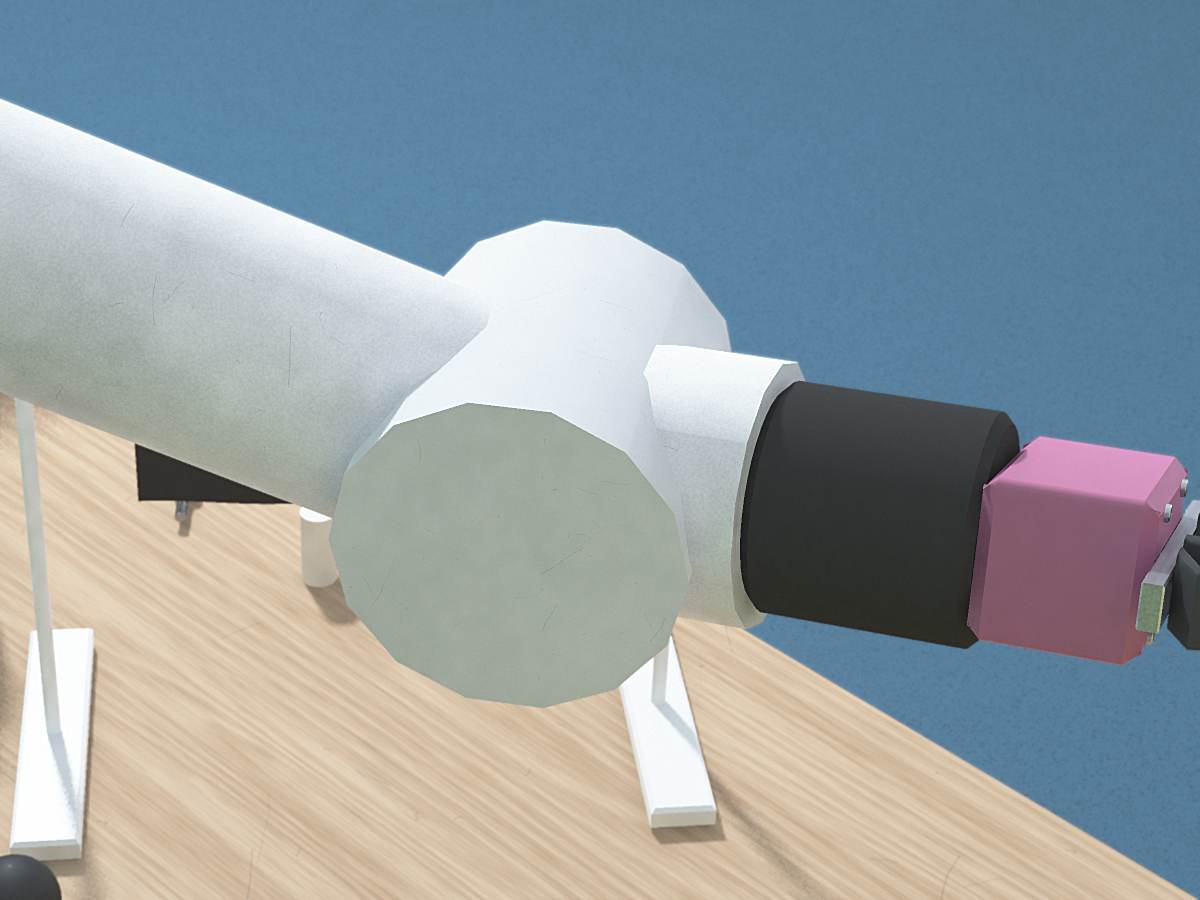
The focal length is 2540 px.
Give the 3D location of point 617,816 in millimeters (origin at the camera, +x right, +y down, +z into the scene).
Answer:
(8, 168, 1166)

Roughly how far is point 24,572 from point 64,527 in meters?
0.044

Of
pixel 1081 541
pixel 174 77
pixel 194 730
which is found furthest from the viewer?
pixel 174 77

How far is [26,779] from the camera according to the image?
1.152m

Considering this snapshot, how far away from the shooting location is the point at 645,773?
1.175 metres

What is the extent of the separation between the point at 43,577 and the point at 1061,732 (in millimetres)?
1296

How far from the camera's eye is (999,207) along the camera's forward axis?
3109mm

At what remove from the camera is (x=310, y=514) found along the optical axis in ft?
4.239

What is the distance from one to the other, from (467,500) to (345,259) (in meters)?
0.079

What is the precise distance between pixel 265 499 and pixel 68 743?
161mm

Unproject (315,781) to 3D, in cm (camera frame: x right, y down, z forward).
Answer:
(-13.2, 15.3, 117.8)

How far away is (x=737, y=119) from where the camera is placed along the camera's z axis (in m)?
3.293

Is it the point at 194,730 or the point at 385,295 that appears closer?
the point at 385,295

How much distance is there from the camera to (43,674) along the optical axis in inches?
45.75

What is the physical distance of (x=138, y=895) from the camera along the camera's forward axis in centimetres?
110.8

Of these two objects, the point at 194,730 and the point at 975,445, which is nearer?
the point at 975,445

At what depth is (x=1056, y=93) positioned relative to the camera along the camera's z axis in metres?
3.406

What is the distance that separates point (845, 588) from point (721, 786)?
509mm

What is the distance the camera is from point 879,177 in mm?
3165

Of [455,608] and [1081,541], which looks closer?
[1081,541]

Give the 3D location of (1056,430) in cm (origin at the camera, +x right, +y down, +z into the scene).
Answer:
(47.9, -2.0, 266.9)

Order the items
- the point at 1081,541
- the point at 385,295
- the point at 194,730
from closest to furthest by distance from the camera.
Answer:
1. the point at 1081,541
2. the point at 385,295
3. the point at 194,730

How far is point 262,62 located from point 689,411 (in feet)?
9.084
